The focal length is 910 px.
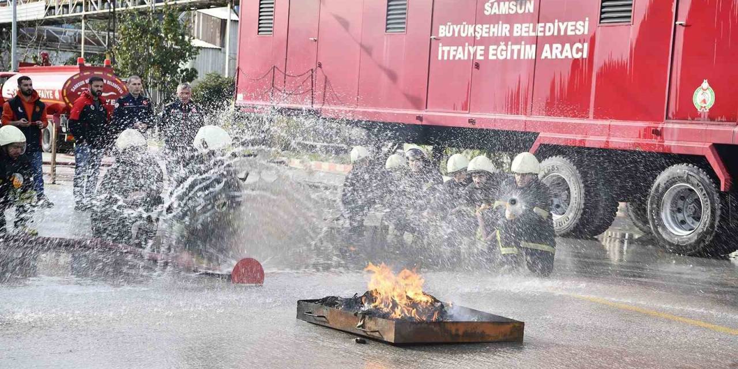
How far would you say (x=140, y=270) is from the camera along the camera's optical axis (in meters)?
7.69

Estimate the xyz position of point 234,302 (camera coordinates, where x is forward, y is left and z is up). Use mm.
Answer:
(6609, 980, -863)

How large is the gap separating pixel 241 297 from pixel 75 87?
18054 mm

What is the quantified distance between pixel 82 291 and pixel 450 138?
27.6ft

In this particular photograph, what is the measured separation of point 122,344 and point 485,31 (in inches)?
359

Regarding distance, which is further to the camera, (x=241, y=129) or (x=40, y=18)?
(x=40, y=18)

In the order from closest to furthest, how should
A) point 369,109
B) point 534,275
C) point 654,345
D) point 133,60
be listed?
point 654,345 → point 534,275 → point 369,109 → point 133,60

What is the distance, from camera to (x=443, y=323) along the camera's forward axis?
18.0ft

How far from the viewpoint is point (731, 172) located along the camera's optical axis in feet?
33.7

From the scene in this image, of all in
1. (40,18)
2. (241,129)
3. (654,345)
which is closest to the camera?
(654,345)

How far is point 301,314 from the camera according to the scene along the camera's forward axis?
6.07 meters

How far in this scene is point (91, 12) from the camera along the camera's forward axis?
4453 cm

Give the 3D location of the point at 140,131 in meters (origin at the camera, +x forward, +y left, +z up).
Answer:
(10.62, 2.67, 0.62)

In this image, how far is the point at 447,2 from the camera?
45.1 ft

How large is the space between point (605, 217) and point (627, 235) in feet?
5.12

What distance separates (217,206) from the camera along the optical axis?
28.1 feet

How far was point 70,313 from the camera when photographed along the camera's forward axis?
5988mm

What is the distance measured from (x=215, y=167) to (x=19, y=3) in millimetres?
47580

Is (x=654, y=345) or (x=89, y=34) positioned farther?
(x=89, y=34)

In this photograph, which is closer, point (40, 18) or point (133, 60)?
point (133, 60)

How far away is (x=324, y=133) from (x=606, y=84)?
6.46 metres

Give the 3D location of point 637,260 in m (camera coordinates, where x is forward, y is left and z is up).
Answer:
(10.35, -3.06, -0.87)

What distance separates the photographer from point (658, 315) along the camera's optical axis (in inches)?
274
